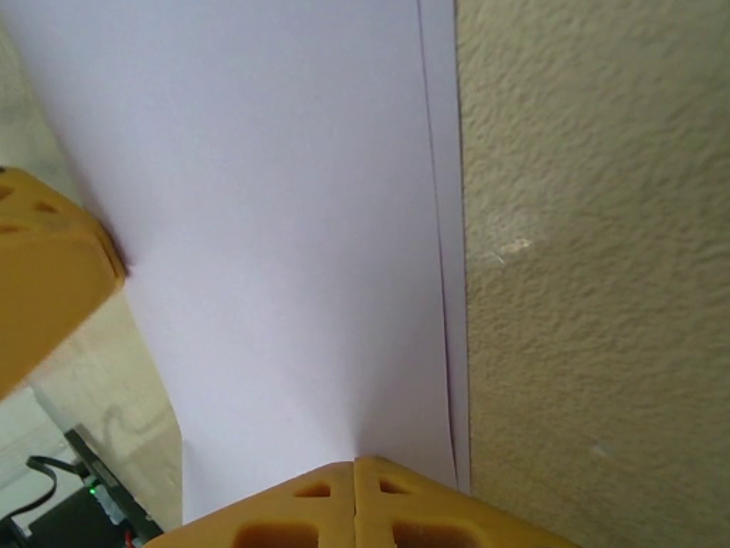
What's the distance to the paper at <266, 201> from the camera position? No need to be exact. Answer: The depth is 3 in.
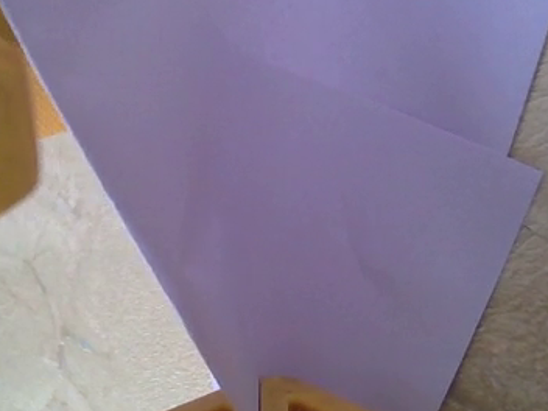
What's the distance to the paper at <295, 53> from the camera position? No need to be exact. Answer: The depth is 4 in.
